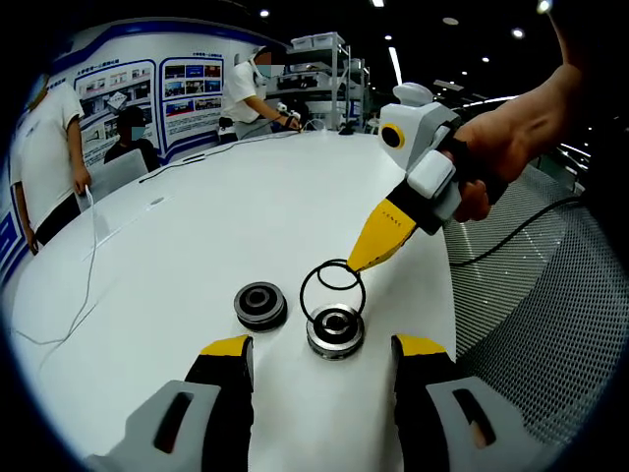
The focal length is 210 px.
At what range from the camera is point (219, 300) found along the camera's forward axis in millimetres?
178

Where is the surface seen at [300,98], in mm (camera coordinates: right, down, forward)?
(-277, -1981, 2369)

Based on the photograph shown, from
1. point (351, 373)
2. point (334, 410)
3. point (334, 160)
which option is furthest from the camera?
point (334, 160)

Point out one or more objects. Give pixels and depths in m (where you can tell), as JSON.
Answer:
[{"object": "bare metal wheel", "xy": [334, 330], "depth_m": 0.136}, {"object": "white table", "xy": [197, 217], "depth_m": 0.318}, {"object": "black rubber ring", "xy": [302, 290]}]

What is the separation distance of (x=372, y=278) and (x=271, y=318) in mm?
110

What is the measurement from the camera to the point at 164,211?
34.6cm

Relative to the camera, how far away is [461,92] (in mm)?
3208

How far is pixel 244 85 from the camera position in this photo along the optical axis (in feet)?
3.467

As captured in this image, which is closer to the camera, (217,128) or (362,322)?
(362,322)

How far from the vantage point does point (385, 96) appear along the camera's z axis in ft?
14.013

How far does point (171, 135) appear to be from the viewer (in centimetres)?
168.3

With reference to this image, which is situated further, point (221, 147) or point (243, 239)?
point (221, 147)

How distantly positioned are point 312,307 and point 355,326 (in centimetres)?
5.1

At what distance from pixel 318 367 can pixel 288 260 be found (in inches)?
5.01

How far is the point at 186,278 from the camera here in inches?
7.81

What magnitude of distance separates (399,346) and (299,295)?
114mm

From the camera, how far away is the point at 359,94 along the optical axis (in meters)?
2.867

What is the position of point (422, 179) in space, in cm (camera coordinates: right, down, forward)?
(6.5, -4.0, 11.7)
